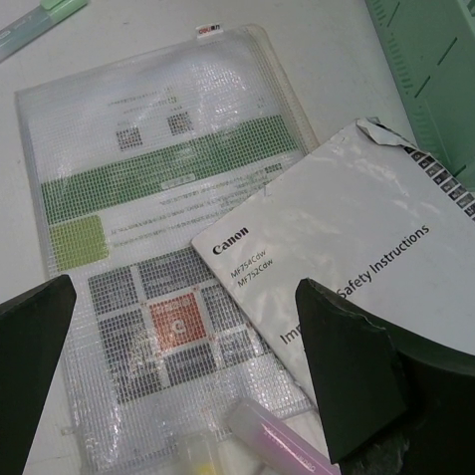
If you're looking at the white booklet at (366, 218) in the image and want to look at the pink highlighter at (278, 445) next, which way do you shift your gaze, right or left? left
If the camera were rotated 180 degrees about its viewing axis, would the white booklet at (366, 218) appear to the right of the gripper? no
